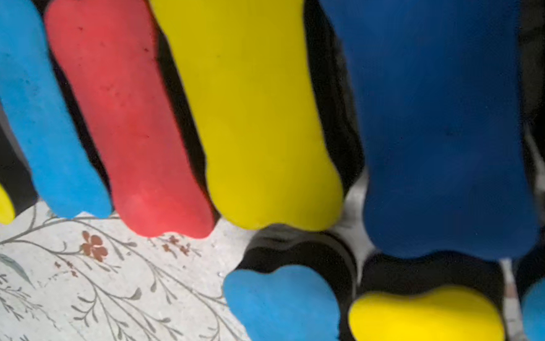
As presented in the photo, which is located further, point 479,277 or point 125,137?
point 125,137

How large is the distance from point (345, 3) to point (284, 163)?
0.04 meters

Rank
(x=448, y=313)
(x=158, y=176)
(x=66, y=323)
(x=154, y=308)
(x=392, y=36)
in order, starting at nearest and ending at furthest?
(x=392, y=36), (x=448, y=313), (x=158, y=176), (x=154, y=308), (x=66, y=323)

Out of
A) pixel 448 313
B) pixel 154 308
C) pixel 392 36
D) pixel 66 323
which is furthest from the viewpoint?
pixel 66 323

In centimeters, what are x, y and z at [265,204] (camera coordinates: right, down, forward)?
(-0.2, 0.8, 11.1)

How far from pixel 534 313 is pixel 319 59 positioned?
0.236 ft

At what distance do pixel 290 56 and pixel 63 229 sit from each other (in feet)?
0.48

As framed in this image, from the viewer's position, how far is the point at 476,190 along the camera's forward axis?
3.35 inches

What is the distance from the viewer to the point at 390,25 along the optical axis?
79 millimetres

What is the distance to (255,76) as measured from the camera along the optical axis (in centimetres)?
9.6

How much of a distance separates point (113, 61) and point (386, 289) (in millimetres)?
91

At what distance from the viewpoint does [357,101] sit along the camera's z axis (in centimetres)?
8.7

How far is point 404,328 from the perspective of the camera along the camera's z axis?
108 mm

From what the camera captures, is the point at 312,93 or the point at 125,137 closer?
the point at 312,93

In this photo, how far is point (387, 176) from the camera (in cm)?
9.1

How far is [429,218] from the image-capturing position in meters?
0.09

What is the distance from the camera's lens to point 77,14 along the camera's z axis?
0.357 feet

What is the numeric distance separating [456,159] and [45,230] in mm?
185

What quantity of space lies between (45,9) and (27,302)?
179mm

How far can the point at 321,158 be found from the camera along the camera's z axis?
98 mm

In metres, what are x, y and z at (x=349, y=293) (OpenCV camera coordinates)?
(0.022, 0.033, 0.121)

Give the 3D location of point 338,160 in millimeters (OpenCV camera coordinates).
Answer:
(15, -2, 98)
